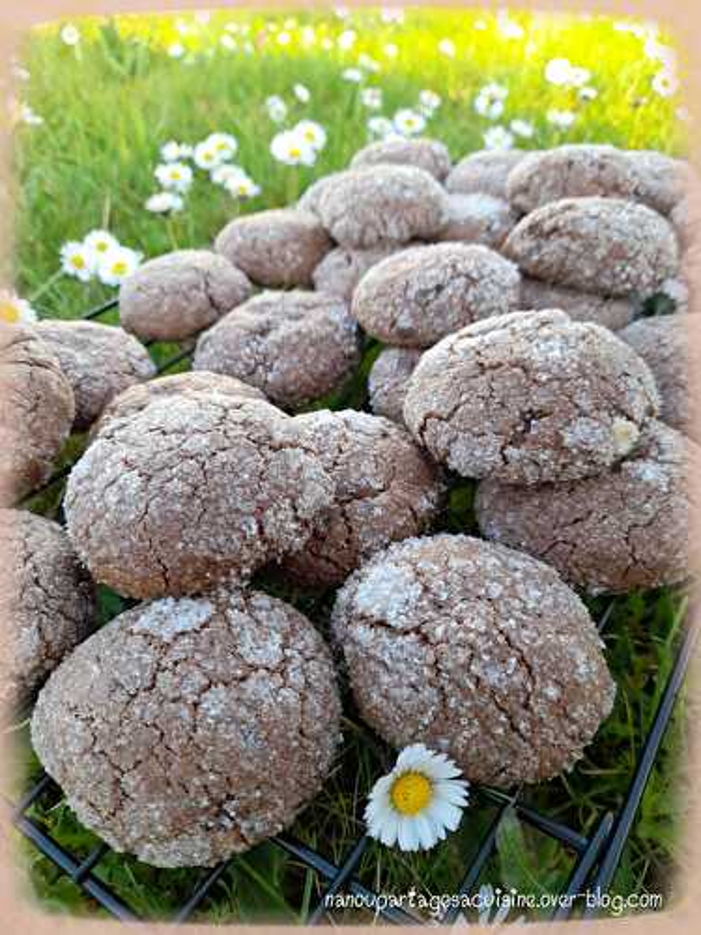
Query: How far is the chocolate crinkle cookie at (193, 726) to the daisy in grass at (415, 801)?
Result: 4.3 cm.
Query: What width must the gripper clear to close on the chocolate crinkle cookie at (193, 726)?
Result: 5.4 cm.
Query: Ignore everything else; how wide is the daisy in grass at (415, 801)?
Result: 1.9 cm.
